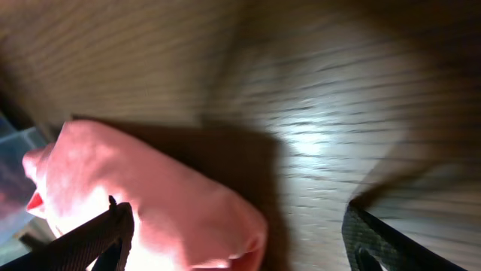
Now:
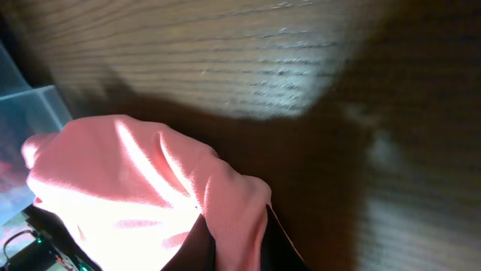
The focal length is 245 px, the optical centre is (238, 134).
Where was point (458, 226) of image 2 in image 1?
[276, 191]
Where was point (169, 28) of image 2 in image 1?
[98, 86]
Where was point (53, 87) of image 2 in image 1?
[34, 128]
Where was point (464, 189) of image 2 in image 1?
[266, 167]
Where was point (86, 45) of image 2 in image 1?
[52, 97]
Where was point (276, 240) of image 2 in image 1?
on the gripper
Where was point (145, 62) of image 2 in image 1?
[90, 107]
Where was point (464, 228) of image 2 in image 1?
[279, 192]
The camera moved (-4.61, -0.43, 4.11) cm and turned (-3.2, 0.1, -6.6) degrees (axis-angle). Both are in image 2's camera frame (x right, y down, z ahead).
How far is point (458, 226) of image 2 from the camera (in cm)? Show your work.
Same point in image 1: (276, 191)
Lens distortion: small
Without the rotation = (276, 191) rotated by (3.2, -0.1, 6.6) degrees = (269, 181)
Disparity in x = 269 − 458 = -189 px
Pixels from centre = 269 − 238 = 31 px
Depth = (focal length × move right − pixels from centre × move ahead) ÷ disparity = (245 × (-4.61) − 31 × 4.11) ÷ (-189) = (-1129.45 − 127.41) ÷ (-189) = -1256.86 ÷ (-189) = 6.7 cm
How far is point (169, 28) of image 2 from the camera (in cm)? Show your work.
Same point in image 1: (98, 86)
Lens distortion: small
Without the rotation = (98, 86) rotated by (3.2, -0.1, 6.6) degrees = (103, 55)
Disparity in x = 103 − 169 = -66 px
Pixels from centre = 103 − 238 = -135 px
Depth = (focal length × move right − pixels from centre × move ahead) ÷ disparity = (245 × (-4.61) − (-135) × 4.11) ÷ (-66) = (-1129.45 − (-554.85)) ÷ (-66) = -574.6 ÷ (-66) = 8.7 cm
